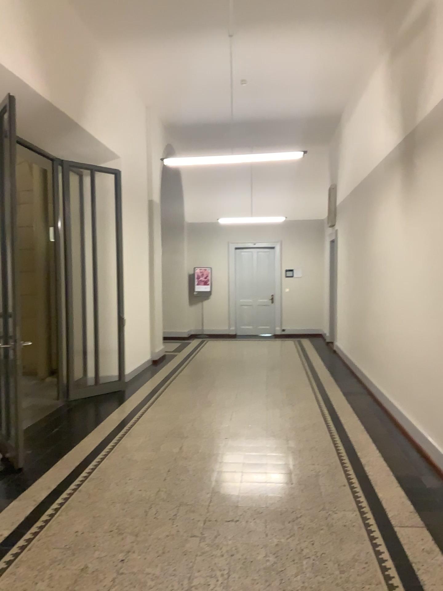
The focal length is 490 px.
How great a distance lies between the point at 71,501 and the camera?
349 cm

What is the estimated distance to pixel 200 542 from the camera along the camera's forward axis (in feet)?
9.68

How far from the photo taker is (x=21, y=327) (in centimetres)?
428

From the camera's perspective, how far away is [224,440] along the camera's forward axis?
15.3 feet

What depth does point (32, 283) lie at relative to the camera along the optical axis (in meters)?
4.39

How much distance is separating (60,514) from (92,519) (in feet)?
0.79

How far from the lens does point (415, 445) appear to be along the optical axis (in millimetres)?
4484

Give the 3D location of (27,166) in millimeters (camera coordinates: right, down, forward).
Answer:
(-1733, -1103, 4430)

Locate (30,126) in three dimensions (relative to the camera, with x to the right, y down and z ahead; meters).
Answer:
(-1.77, -1.50, 4.57)

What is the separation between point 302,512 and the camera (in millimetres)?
3287

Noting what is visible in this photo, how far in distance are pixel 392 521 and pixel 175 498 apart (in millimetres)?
1465

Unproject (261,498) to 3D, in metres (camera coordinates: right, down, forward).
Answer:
(0.28, 1.48, 3.49)

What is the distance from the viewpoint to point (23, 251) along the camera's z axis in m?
4.19

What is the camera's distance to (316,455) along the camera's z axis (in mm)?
4297

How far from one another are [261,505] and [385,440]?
1.75 meters
